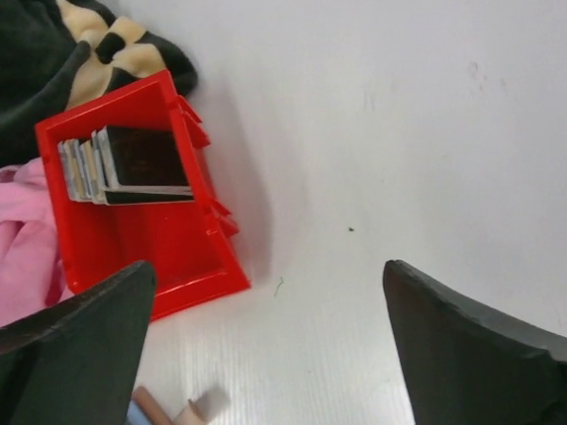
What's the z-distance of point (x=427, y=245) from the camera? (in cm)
34.6 cm
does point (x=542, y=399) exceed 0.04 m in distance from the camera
Yes
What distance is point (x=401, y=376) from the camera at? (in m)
0.327 m
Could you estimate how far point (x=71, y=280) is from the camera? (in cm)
30.4 cm
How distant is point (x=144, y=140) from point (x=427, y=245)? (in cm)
24.7 cm
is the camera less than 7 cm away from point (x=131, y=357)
No
